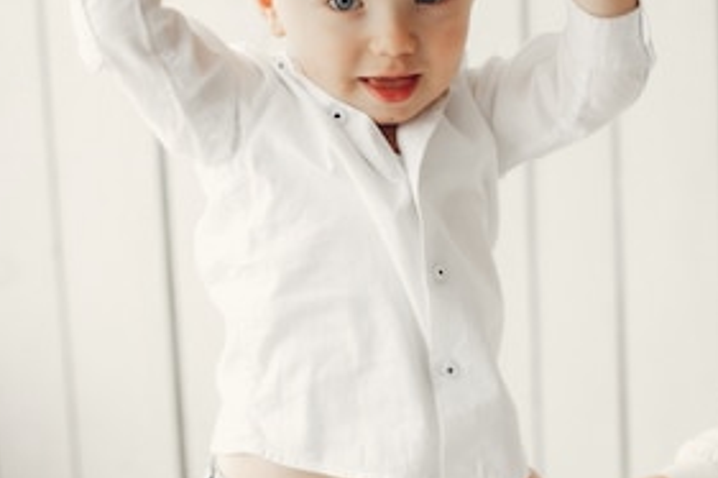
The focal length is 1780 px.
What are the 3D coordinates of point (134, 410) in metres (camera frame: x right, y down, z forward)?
(-0.34, 0.26, 2.73)

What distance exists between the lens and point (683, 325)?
258cm

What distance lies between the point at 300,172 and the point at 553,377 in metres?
1.24

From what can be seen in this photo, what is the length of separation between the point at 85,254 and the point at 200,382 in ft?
0.84

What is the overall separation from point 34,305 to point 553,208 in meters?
0.79

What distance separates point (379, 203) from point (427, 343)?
4.8 inches

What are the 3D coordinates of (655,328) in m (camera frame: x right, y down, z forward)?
(0.43, 0.13, 2.59)

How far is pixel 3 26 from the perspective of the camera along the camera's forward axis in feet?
8.49

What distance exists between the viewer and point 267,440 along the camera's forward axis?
4.92 feet

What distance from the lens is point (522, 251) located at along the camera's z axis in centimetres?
258

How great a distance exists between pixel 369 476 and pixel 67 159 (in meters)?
1.28

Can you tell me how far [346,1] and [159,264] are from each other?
130cm

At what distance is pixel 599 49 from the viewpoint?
142 cm

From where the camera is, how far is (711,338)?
8.48ft

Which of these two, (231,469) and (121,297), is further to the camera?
(121,297)

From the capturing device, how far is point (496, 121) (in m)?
1.54

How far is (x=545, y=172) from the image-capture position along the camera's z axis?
8.33 feet

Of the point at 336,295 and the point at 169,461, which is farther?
the point at 169,461

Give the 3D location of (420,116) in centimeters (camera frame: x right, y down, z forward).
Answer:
(5, -10, 148)

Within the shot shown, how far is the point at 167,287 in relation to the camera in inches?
105

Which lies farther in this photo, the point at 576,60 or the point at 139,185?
the point at 139,185
